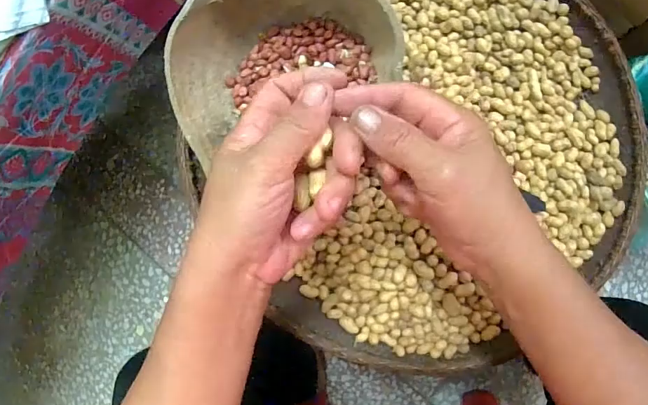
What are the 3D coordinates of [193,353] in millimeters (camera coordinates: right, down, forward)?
(-76, 85, 229)

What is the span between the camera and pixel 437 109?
24.3cm

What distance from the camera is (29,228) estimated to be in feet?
2.692

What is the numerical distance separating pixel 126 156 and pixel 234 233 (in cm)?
67.5

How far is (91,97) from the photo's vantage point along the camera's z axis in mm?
457

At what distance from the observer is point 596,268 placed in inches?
14.84

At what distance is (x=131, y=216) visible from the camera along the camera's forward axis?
0.795 meters

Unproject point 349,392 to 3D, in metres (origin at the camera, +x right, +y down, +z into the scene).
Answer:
(0.045, 0.340, 0.720)

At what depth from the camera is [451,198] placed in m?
0.220

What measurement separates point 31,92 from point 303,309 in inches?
14.65

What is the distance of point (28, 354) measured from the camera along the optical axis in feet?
2.636

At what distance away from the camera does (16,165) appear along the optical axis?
0.400 metres

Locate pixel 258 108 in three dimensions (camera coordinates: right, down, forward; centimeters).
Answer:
(-4.0, -6.0, 26.2)

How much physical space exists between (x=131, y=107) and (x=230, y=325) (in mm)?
697

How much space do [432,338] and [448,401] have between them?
15.14 inches

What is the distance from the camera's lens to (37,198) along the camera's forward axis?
1.548 feet

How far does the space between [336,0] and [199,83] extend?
0.518 feet
